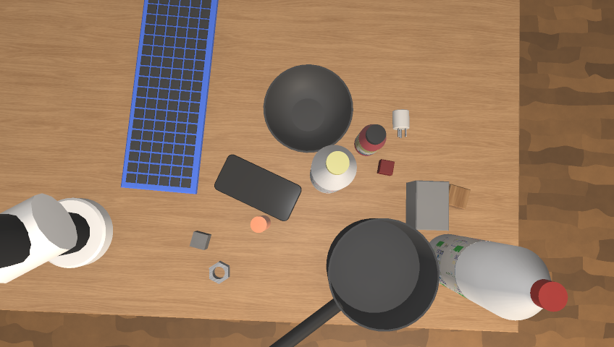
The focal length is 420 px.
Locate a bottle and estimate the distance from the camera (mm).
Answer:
(370, 139), 650 mm

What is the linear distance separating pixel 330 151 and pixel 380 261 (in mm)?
257

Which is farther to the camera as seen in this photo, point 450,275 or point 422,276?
point 422,276

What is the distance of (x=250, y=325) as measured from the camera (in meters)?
1.394

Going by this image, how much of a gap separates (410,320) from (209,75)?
53.1 cm

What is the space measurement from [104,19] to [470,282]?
747 millimetres

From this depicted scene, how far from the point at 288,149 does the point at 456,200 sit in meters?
0.301

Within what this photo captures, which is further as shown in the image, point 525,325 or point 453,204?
point 525,325

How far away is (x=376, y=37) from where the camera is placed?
771mm

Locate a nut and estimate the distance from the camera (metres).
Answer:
(213,275), 0.720 metres

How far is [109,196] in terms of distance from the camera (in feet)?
2.437

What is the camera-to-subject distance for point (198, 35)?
75.0 cm

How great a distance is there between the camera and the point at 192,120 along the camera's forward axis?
73.8 centimetres

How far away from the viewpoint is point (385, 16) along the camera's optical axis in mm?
774

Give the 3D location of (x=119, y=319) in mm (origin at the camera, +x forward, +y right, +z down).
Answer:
(1392, -618, 482)

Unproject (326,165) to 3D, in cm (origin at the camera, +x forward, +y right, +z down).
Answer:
(54.2, 2.5, -1.1)

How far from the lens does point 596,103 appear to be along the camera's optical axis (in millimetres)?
1466

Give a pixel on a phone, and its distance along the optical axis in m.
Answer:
[258, 187], 0.738 m

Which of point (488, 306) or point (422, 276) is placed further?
point (422, 276)

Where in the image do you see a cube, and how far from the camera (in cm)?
(385, 167), 72.8 cm

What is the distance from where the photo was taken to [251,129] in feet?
2.477
